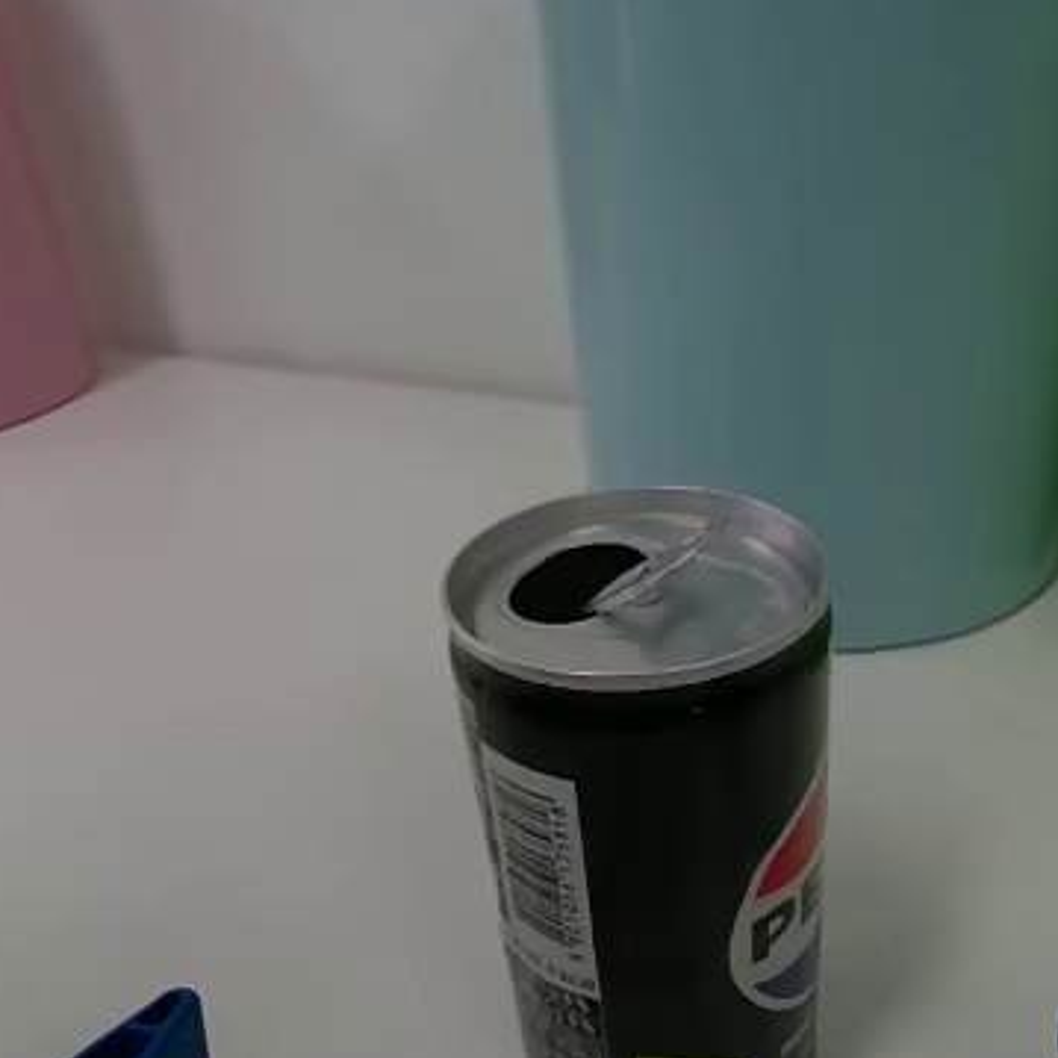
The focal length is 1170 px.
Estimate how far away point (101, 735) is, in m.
0.315
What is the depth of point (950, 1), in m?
0.230
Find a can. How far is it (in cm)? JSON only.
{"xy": [652, 838], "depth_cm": 14.7}
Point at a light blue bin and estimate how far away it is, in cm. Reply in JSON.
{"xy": [847, 148], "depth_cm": 24.6}
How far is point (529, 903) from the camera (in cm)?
16.3
